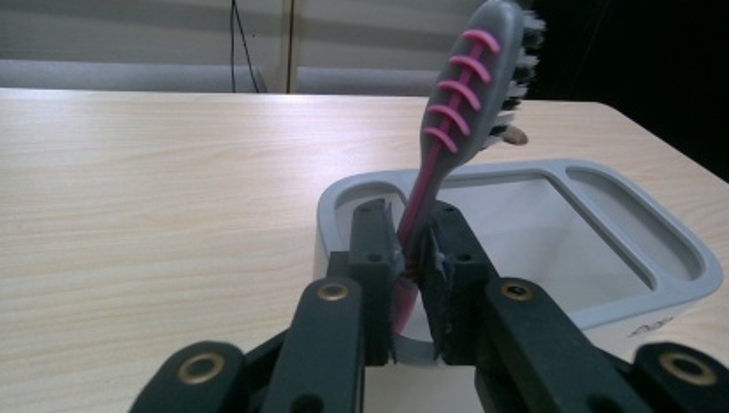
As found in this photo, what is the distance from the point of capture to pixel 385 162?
0.357 m

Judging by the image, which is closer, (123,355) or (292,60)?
(123,355)

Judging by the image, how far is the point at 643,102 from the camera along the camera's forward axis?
1171 mm

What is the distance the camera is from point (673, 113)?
1107mm

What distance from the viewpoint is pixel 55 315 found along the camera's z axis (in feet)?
0.648

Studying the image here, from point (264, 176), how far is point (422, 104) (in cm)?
23.6

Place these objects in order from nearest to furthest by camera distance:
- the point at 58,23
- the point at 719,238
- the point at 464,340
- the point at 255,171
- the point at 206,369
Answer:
the point at 206,369
the point at 464,340
the point at 255,171
the point at 719,238
the point at 58,23

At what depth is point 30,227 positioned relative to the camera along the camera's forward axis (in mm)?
234

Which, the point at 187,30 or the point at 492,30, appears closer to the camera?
the point at 492,30

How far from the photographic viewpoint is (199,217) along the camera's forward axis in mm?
265

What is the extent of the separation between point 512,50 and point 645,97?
1.418 meters

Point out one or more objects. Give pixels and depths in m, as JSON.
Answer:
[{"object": "holder", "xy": [645, 268], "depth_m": 0.135}, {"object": "toothbrush", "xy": [455, 129], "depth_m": 0.078}]

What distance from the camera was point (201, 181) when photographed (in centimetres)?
29.3

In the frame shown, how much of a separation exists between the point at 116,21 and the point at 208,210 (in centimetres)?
122.5

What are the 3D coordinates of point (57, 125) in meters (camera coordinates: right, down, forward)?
(-0.251, -0.066, 0.310)

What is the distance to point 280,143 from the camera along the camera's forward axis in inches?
13.78

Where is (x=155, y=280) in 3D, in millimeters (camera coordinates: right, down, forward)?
(-122, 43, 223)

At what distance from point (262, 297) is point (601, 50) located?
4.718 ft
